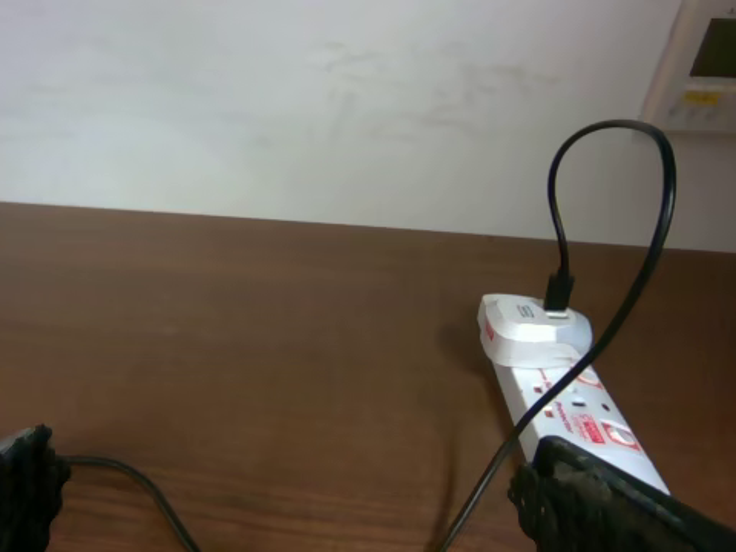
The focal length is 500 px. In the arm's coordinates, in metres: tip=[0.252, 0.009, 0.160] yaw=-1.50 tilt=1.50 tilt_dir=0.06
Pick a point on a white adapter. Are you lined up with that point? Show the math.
White adapter: pixel (534, 342)
Going straight down, the gripper lands: below the picture
Offset right in the picture ≈ 0.166 m
Offset up in the picture ≈ 0.211 m
Picture right, in the arm's axes = (cos(yaw), sin(yaw)) = (cos(-1.50), sin(-1.50)) = (0.071, -0.997)
Picture up, in the arm's axes = (-sin(yaw), cos(yaw)) = (0.997, 0.071)
Move = offset right × picture right + offset up × picture up = 0.166 × (0.071, -0.997) + 0.211 × (0.997, 0.071) = (0.222, -0.151) m
Target = tip + move = (0.252, 0.009) + (0.222, -0.151) = (0.474, -0.142) m
Length of the move = √(0.222² + (-0.151)²) = 0.268 m
Lined up (within 0.02 m)? 0.268 ≥ 0.02, so no
